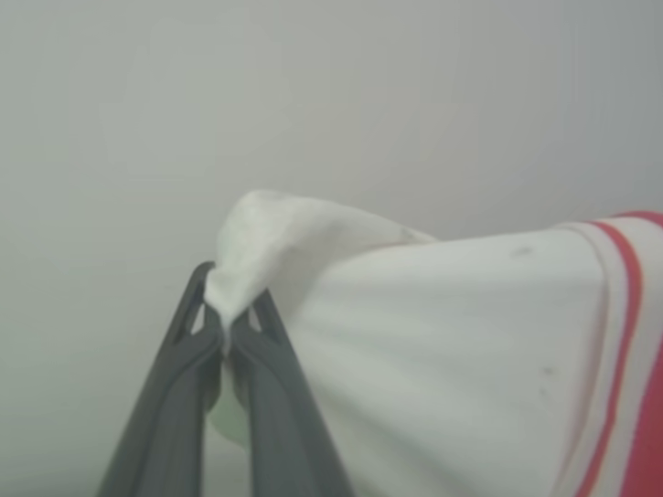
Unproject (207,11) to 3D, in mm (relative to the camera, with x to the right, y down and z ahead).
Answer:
(-96, -187, 334)

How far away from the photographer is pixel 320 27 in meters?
0.364

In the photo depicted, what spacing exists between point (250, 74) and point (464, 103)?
7.35 inches

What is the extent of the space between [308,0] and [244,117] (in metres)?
0.104

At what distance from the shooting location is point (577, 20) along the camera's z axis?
14.85 inches

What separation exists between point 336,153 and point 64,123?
0.772ft

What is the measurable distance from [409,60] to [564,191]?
18.1 centimetres

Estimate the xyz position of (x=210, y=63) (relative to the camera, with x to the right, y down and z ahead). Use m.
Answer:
(-0.097, -0.151, 0.348)

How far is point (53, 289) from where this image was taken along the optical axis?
1.227 ft

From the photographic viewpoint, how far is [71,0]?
300 mm

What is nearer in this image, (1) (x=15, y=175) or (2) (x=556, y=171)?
(1) (x=15, y=175)

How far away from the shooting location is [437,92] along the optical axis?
405mm

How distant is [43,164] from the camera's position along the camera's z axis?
33.3cm

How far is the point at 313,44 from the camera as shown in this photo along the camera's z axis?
368 mm

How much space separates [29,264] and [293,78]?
0.937ft

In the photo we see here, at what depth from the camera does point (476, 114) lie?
415 millimetres

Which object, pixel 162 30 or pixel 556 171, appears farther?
pixel 556 171

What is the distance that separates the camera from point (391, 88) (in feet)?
1.306

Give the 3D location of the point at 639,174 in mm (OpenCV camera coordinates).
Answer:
(267, -65, 440)

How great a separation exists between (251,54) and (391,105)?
130 mm
